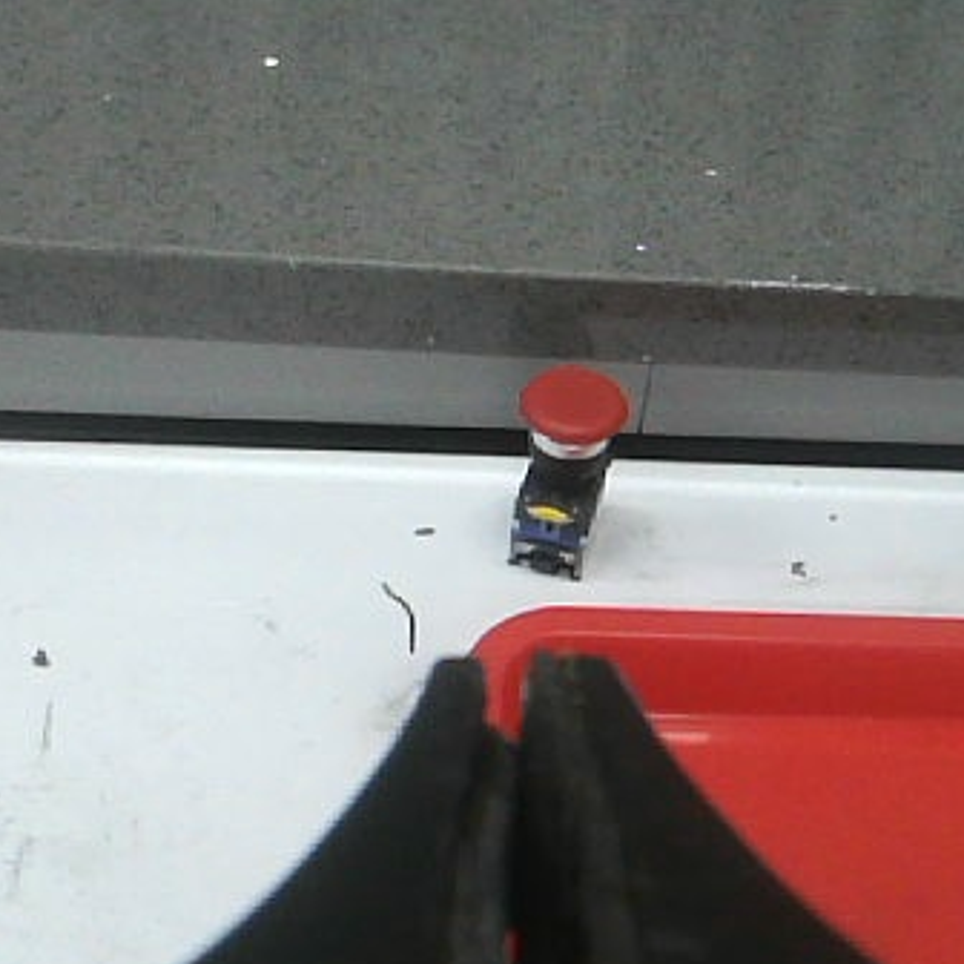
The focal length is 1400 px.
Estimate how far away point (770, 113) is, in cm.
63.5
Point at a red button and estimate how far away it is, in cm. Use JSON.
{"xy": [569, 469], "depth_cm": 50.3}
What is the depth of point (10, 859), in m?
0.431
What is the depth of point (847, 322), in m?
0.544
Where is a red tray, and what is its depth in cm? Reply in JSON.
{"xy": [902, 847], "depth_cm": 45.4}
